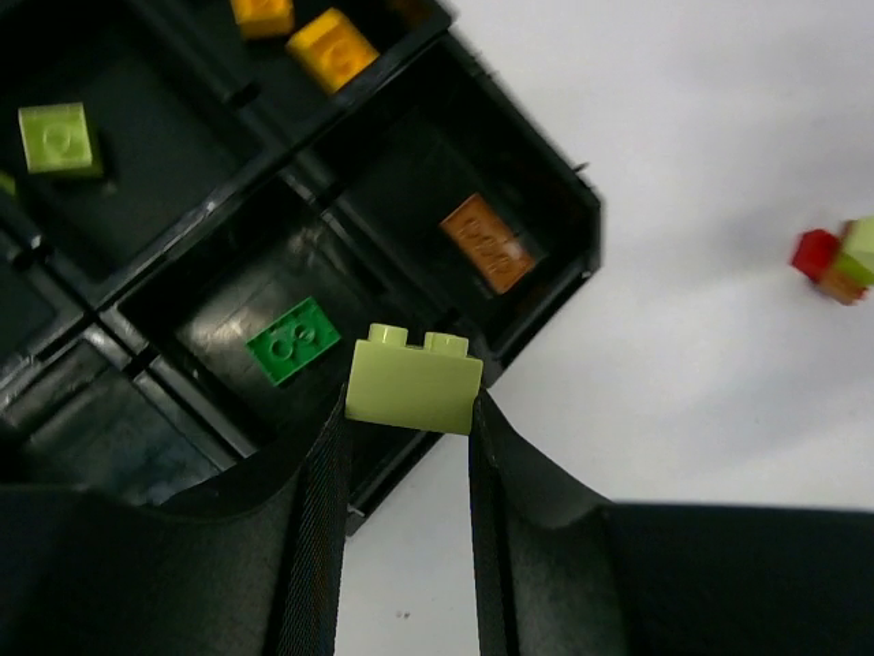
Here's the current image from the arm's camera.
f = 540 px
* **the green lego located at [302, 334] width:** 3.1 cm
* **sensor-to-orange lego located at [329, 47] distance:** 32.3 cm
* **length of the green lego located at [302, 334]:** 4.7 cm
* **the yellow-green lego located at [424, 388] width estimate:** 1.9 cm
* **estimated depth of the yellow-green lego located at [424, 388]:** 12.5 cm
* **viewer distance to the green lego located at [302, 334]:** 31.1 cm
